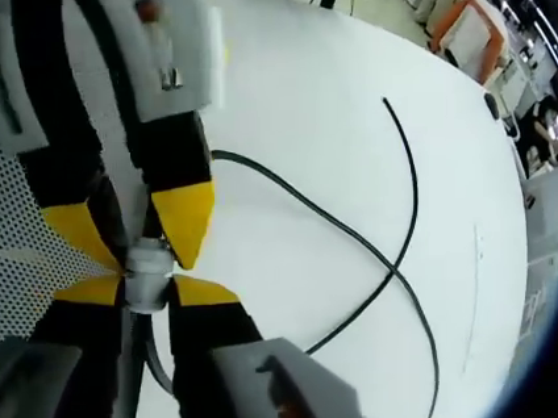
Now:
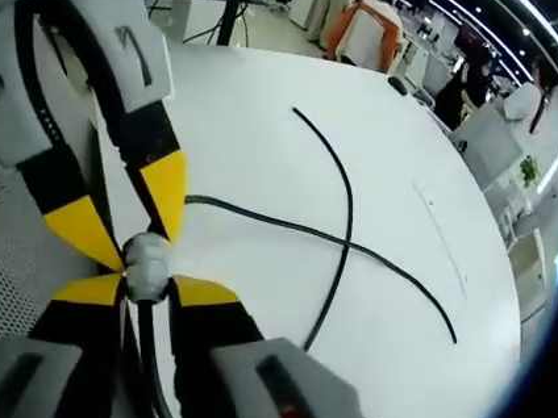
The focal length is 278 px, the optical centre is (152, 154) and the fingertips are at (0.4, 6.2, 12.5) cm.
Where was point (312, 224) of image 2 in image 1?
[369, 235]
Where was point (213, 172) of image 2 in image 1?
[284, 149]
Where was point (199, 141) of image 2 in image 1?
[278, 109]
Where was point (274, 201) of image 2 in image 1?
[338, 199]
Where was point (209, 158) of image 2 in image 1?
[285, 130]
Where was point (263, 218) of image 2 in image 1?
[322, 214]
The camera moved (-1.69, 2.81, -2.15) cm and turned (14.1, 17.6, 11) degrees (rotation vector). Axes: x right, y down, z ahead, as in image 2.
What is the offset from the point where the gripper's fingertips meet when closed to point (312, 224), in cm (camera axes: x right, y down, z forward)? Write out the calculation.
Same point in image 1: (369, 235)
Lens distortion: too large to triangulate
Estimated depth ≈ 28.8 cm
Right of the camera ≈ 19.3 cm
Down from the camera ≈ 8.4 cm
Offset = (right, down, depth) - fingertips = (19.3, 8.4, 28.8) - (0.4, 6.2, 12.5) = (18.9, 2.2, 16.3) cm
Would the fingertips close on that exact spot? no
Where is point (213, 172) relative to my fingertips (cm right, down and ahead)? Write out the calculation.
Same point in image 1: (284, 149)
Lens distortion: too large to triangulate
Estimated depth ≈ 32.4 cm
Right of the camera ≈ 7.3 cm
Down from the camera ≈ 2.1 cm
Offset = (right, down, depth) - fingertips = (7.3, 2.1, 32.4) - (0.4, 6.2, 12.5) = (6.9, -4.1, 19.9) cm
Would the fingertips close on that exact spot? no
